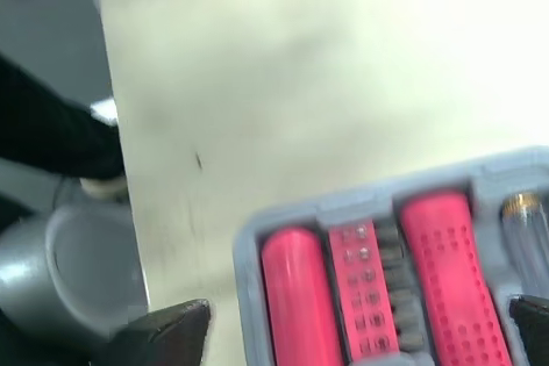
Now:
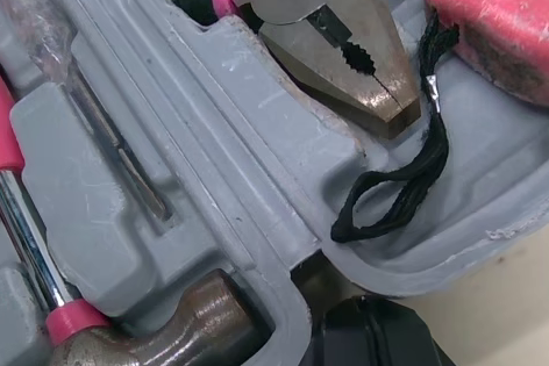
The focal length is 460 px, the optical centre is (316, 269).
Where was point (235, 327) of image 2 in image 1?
out of view
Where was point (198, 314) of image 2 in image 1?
out of view
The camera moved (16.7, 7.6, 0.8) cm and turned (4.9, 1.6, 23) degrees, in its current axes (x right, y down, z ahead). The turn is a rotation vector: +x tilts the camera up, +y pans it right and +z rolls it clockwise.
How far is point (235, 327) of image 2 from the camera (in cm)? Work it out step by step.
Match in image 1: out of view, so can't triangulate
Depth ≈ 9.4 cm
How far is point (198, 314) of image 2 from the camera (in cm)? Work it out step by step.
Match in image 1: out of view, so can't triangulate
Depth ≈ 9.5 cm
